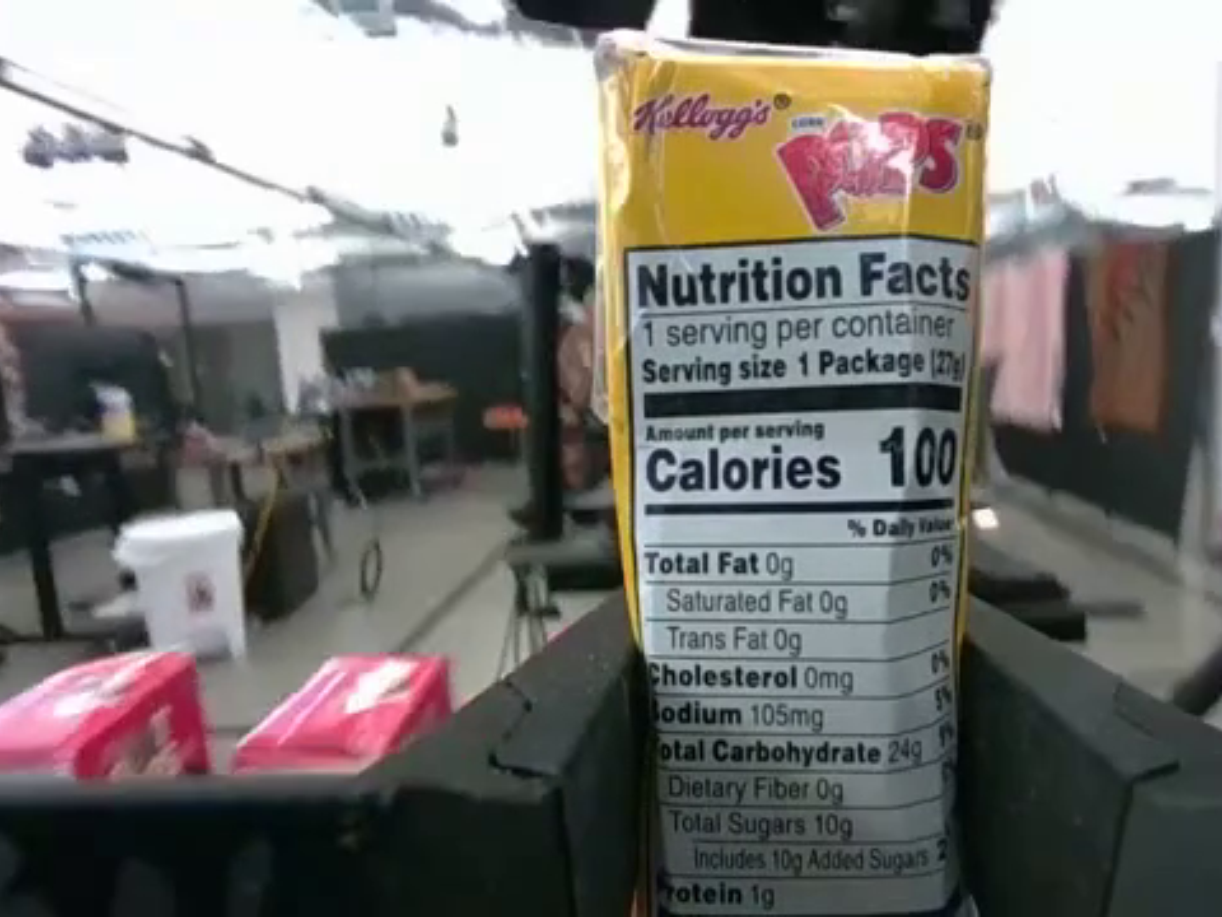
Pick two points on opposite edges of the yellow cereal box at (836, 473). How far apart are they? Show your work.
True span ≈ 3.5 cm
Endpoints: (614, 473), (968, 473)
Apparent span = 968 - 614 = 354 px
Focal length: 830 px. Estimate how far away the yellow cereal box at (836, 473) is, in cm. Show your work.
Depth = focal length × true span / apparent span = 830 × 3.5 / 354 = 8.2 cm
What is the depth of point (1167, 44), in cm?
404.1
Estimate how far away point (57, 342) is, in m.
3.666
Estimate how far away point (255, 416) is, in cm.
487.7
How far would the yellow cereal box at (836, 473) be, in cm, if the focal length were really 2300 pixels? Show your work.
Depth = focal length × true span / apparent span = 2300 × 3.5 / 354 = 22.7 cm
